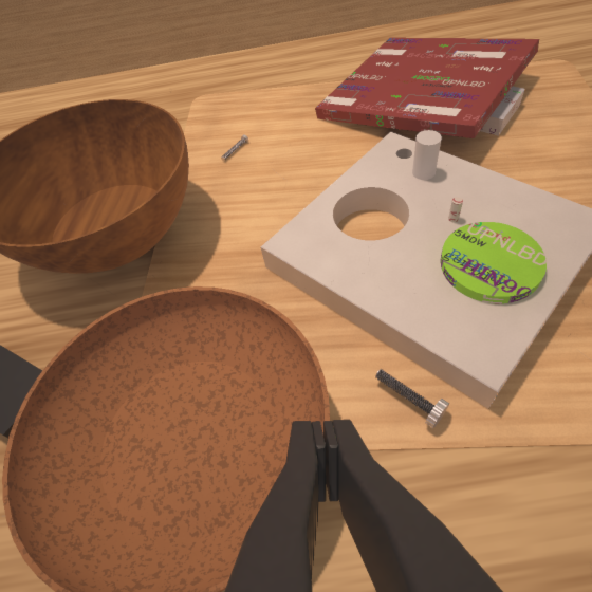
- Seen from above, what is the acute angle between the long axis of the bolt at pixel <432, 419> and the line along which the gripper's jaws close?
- About 44°
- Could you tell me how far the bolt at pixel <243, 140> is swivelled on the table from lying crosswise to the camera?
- About 55°
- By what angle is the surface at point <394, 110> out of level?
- About 10°
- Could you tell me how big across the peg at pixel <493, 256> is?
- About 0.052 meters
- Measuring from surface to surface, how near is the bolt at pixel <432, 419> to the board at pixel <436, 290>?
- About 0.013 meters
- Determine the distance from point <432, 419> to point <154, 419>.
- About 0.135 meters
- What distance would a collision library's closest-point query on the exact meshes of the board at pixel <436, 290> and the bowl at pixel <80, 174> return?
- About 0.057 meters
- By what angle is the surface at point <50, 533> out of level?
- About 55°
